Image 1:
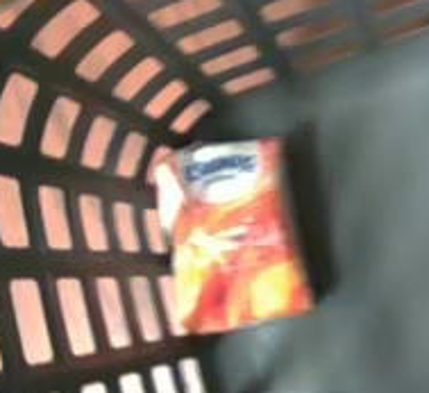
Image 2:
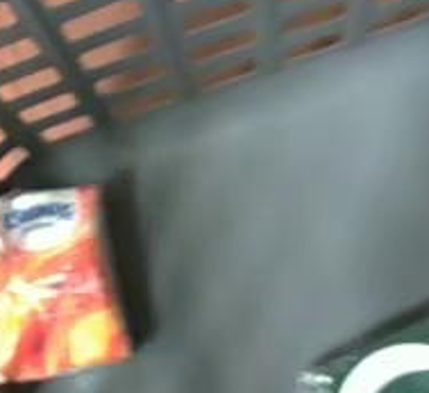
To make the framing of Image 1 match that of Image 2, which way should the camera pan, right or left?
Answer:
right
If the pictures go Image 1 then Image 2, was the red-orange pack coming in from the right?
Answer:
yes
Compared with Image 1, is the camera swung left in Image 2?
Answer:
no
